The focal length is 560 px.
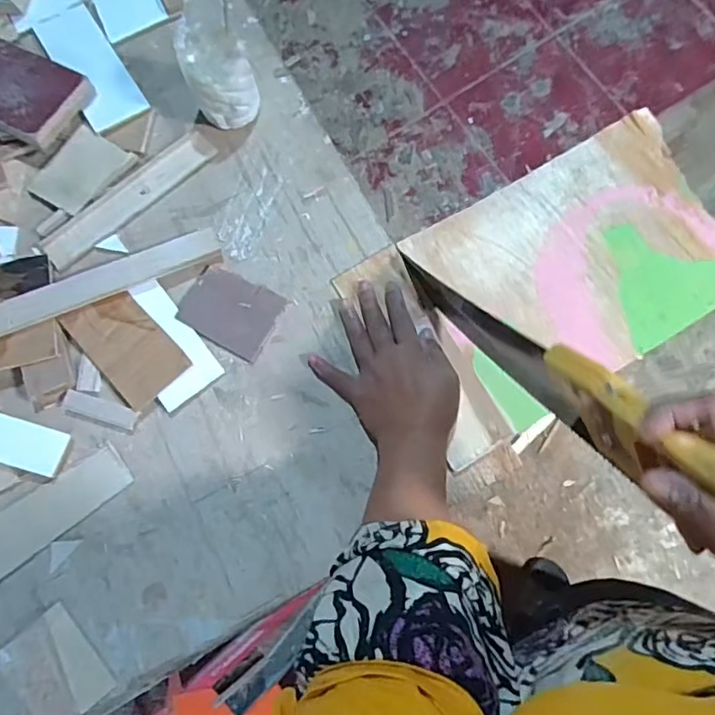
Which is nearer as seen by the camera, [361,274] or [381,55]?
[361,274]

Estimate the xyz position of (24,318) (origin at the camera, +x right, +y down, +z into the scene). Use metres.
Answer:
(-0.326, -0.038, 0.550)

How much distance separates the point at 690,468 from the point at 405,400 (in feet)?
0.821

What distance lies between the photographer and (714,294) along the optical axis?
539 mm

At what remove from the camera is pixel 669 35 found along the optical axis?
4.017 ft

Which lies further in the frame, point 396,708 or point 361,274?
point 361,274

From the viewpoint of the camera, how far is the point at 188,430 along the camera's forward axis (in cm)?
53.5

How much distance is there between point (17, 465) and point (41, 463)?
2.4 cm

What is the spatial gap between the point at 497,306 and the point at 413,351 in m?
0.100

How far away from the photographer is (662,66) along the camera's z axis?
1.220 m

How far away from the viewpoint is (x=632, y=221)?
0.560 metres

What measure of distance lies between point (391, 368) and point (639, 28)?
118.6cm

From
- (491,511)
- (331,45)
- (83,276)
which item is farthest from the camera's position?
(331,45)

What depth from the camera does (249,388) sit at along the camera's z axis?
0.541m

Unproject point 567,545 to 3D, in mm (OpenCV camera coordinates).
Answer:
(429, 384, 1132)

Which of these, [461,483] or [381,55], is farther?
[381,55]

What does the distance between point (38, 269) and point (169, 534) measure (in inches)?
11.67

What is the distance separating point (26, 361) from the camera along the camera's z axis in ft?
1.764

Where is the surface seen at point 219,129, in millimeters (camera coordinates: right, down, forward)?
(-148, -245, 602)

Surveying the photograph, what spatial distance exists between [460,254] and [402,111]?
0.810 metres

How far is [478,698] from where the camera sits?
0.276 m

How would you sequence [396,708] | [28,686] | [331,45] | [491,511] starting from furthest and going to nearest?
[331,45]
[491,511]
[28,686]
[396,708]

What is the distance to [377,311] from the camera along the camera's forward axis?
0.540 meters
